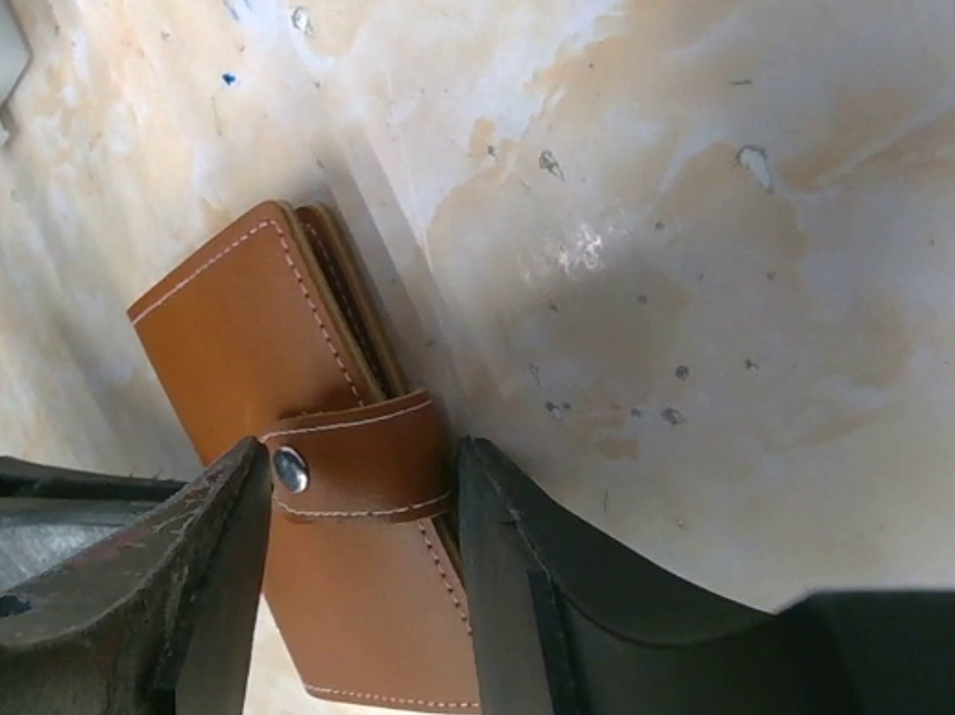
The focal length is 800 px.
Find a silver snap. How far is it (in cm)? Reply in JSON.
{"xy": [292, 472], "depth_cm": 15.7}
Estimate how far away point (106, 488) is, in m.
0.207
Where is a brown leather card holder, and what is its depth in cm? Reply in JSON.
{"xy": [259, 329], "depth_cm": 16.0}
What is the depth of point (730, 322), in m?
0.111
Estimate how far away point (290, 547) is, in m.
0.174
